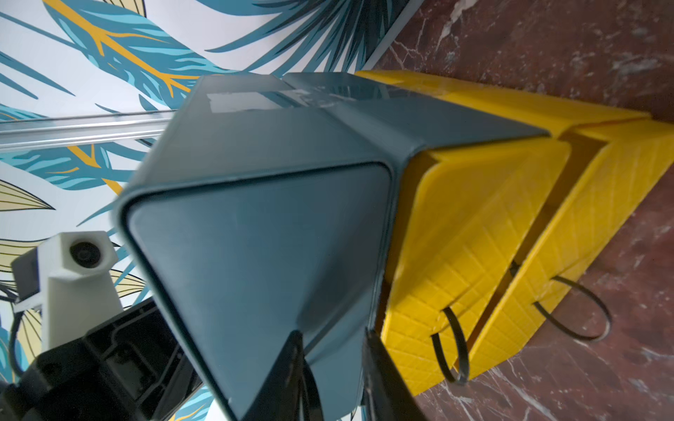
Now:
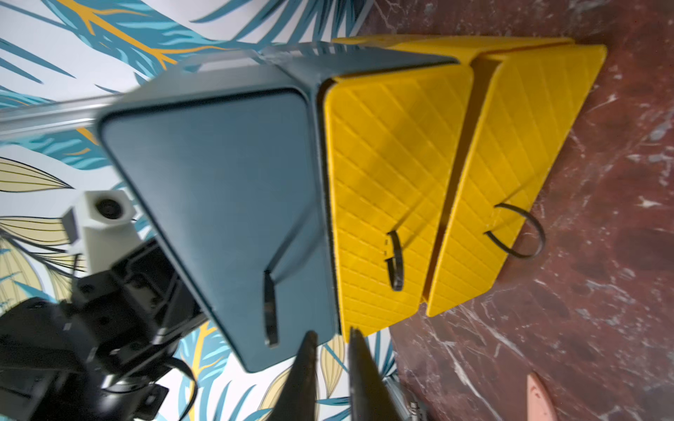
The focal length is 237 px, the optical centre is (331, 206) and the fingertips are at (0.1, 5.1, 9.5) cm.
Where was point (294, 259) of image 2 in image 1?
[336, 339]
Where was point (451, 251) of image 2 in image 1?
[497, 323]
